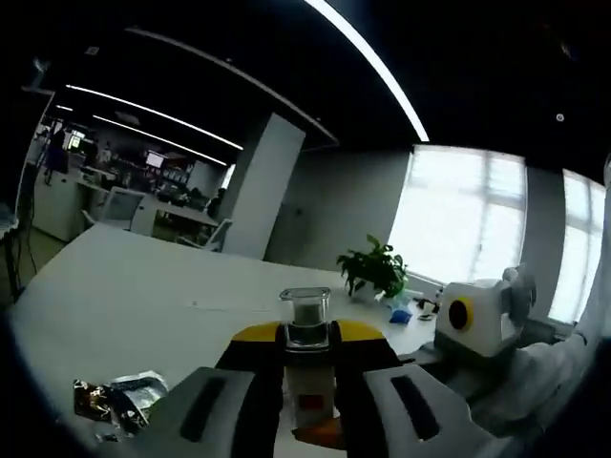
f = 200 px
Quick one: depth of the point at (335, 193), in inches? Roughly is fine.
132 inches

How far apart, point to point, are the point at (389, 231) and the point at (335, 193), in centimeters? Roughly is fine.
119 centimeters

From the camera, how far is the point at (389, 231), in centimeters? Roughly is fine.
256 centimeters

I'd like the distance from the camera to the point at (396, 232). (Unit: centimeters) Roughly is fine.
254 centimeters

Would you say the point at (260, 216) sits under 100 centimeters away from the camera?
no

